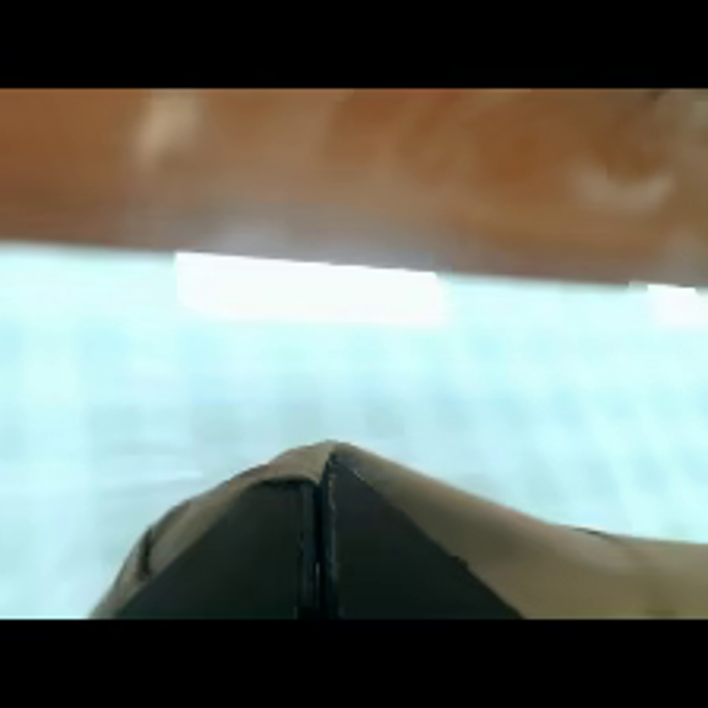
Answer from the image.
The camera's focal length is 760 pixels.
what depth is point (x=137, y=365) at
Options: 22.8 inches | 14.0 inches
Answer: 22.8 inches
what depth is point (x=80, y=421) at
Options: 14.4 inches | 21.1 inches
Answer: 21.1 inches
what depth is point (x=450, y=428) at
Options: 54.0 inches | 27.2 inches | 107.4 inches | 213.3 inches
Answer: 27.2 inches
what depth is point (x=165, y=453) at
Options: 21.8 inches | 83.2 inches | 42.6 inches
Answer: 21.8 inches
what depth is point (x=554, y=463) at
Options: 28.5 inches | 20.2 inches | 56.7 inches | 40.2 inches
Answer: 28.5 inches
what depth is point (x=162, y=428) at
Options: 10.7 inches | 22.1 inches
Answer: 22.1 inches
